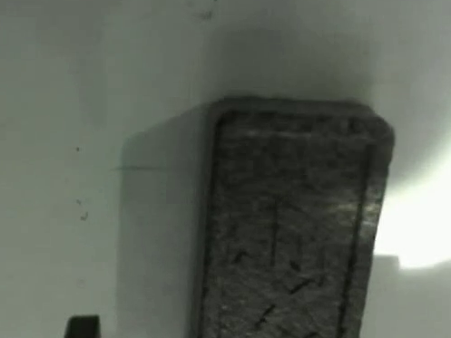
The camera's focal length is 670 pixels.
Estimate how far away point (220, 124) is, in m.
0.19
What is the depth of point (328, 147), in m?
0.18
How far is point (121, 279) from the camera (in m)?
0.23
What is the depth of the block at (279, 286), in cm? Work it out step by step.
Actual span ≈ 5.1 cm
Endpoints: (194, 279), (366, 295)
Span in pixels = √((366 - 194)² + (295 - 279)²) = 173 px
Distance = focal length × actual span / span in pixels = 670 × 5.1 / 173 = 19.8 cm
